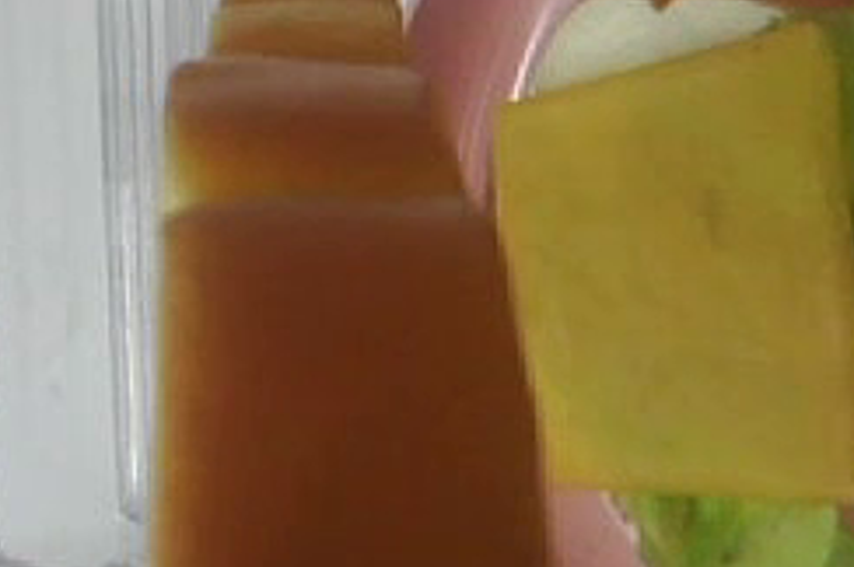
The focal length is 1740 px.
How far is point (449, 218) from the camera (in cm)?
8.5
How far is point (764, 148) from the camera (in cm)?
30.1
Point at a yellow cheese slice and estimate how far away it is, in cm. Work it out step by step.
Pixel: (677, 201)
Endpoints: (656, 63), (711, 490)
Apparent size = sqrt((711 - 656)^2 + (490 - 63)^2) = 431 px
Real size: about 7.9 cm
Depth = focal length * real size / apparent size = 1740 * 7.9 / 431 = 31.9 cm
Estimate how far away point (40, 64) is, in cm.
57.1
